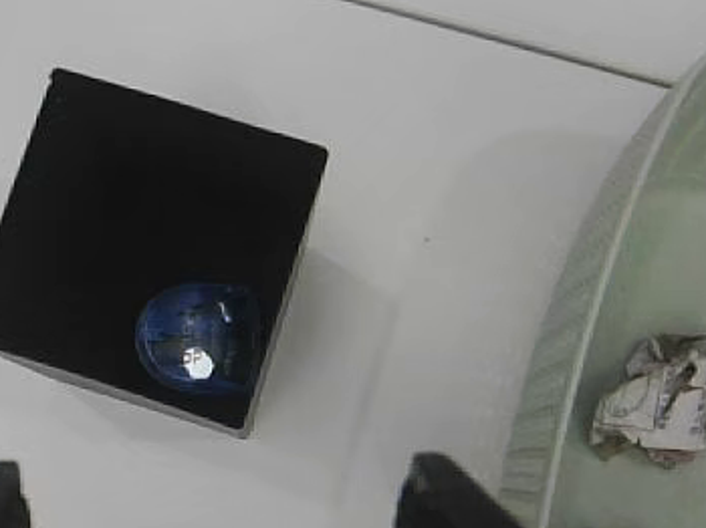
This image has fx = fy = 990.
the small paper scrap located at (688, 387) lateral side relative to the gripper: Right
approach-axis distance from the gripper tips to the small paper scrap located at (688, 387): 154 millimeters
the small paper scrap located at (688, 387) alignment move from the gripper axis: Right by 147 millimeters, then down by 80 millimeters
